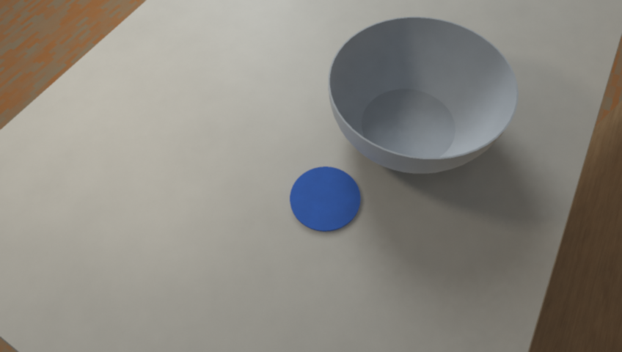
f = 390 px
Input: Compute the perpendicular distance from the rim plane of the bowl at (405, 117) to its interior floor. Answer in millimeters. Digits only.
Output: 98
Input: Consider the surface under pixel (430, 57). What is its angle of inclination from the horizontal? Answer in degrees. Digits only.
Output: 60
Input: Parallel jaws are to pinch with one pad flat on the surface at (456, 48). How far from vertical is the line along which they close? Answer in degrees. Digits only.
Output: 76
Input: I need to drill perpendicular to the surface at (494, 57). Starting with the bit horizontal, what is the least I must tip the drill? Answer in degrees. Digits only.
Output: 3
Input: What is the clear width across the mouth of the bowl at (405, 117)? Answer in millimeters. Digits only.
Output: 236
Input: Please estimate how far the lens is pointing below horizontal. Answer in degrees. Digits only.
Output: 61
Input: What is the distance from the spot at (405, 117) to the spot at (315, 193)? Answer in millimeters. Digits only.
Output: 190
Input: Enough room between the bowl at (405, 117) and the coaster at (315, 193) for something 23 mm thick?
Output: Yes
